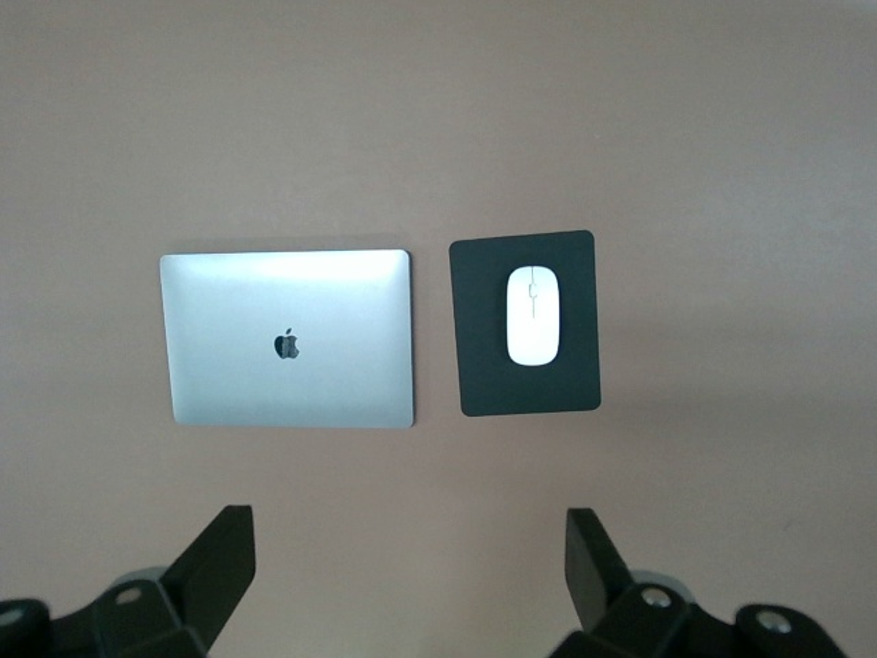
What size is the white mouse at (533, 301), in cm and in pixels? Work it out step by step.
Actual span ≈ 11.2 cm
Opposite edges: (533, 266), (533, 365)
Span in the image = 365 - 266 = 99 px
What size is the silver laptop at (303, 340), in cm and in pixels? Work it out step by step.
Actual span ≈ 30.5 cm
Opposite edges: (167, 343), (410, 338)
Span in the image = √((410 - 167)² + (343 - 338)²) = 243 px
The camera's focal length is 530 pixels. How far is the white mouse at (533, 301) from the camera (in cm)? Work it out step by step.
Distance from the camera = focal length · actual span / span in the image = 530 · 11.2 / 99 = 60.0 cm
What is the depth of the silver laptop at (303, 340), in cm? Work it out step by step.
Distance from the camera = focal length · actual span / span in the image = 530 · 30.5 / 243 = 66.5 cm
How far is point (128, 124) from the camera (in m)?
0.63
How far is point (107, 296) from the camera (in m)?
0.66
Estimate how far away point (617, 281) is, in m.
0.60
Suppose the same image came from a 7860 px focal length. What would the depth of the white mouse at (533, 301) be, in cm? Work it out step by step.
Distance from the camera = focal length · actual span / span in the image = 7860 · 11.2 / 99 = 889.2 cm
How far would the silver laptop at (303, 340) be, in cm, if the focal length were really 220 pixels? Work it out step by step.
Distance from the camera = focal length · actual span / span in the image = 220 · 30.5 / 243 = 27.6 cm
